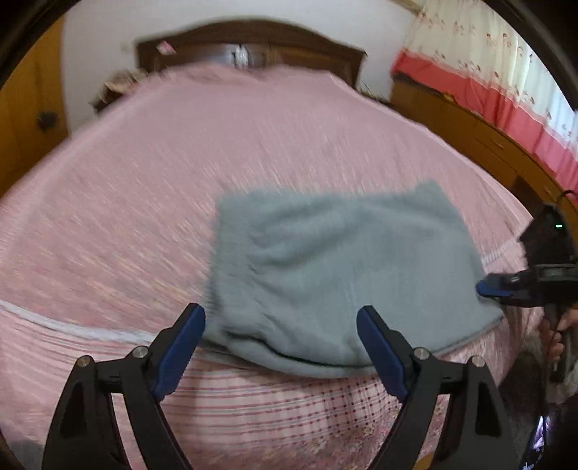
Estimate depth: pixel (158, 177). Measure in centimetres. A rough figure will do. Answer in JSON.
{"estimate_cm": 24}
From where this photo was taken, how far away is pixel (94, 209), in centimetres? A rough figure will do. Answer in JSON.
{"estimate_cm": 19}
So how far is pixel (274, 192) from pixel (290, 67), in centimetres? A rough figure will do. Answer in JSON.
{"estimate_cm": 185}
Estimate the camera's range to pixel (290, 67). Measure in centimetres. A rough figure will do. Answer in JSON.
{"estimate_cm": 140}
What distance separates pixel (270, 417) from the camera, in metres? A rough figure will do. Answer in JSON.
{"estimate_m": 0.11}
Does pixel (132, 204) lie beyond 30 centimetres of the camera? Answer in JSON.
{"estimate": false}
